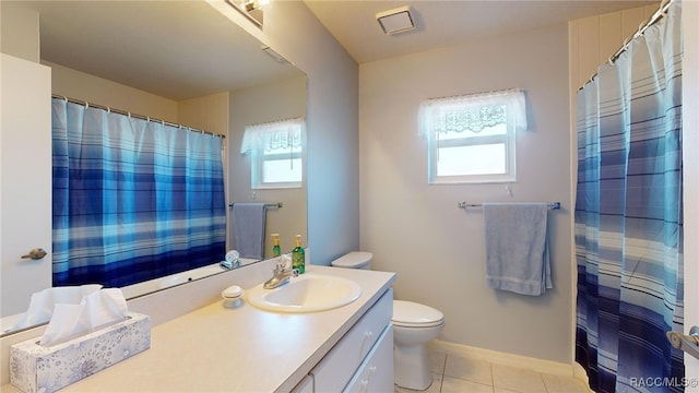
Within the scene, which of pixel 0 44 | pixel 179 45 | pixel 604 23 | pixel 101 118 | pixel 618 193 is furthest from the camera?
pixel 604 23

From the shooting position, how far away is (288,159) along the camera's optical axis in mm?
1575

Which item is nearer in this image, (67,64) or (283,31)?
(67,64)

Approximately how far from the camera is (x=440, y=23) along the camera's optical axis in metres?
1.89

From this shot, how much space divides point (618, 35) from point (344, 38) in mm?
1699

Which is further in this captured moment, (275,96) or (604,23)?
(604,23)

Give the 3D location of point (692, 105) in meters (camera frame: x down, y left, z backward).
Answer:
(-0.19, -0.72, -0.62)

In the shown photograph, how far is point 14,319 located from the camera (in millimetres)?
634

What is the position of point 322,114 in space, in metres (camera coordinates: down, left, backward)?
(-0.53, 0.17, -1.87)

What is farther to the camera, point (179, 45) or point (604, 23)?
point (604, 23)

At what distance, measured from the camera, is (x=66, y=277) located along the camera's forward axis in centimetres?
73

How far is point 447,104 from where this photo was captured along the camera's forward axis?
2154 millimetres

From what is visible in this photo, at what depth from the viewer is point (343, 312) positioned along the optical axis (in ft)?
3.18

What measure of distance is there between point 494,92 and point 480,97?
96 mm

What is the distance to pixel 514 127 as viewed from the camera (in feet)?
6.59

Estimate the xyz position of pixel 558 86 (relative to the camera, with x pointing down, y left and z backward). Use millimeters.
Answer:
(-718, -1368, -1919)

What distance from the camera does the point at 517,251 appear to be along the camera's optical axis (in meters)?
1.97

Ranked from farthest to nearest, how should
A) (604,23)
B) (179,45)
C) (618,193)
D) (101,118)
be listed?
(604,23)
(618,193)
(179,45)
(101,118)

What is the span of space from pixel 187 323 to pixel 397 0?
6.13 feet

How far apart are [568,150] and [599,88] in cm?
54

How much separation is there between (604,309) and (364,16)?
200 centimetres

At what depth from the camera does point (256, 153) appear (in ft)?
4.52

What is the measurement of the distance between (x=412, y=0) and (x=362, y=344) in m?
1.80
